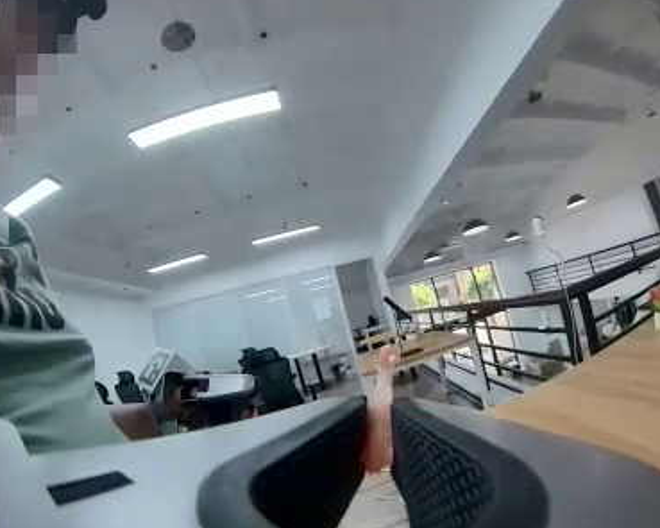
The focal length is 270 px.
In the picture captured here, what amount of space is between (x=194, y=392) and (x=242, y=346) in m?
5.934

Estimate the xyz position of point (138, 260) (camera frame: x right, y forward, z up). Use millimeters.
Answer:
(-4736, 6193, 108)

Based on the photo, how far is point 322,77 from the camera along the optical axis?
273.6cm

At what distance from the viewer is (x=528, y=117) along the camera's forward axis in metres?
3.695

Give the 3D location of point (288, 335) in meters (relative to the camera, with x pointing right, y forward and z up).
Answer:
(-0.908, 5.758, -1.529)

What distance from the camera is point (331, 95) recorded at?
9.936ft

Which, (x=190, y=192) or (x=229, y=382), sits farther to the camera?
(x=190, y=192)

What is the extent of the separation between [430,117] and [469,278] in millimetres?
6082

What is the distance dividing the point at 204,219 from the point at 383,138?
3.893 meters

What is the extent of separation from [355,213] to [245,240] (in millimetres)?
2574

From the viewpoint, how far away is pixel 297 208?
5.950 m

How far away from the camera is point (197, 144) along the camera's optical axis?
3443 millimetres

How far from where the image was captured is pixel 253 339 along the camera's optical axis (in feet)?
18.985

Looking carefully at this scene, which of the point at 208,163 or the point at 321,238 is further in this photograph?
the point at 321,238

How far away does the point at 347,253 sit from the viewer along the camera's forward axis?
6054 millimetres

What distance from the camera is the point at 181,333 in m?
5.890

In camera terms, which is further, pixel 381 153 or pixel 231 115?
pixel 381 153
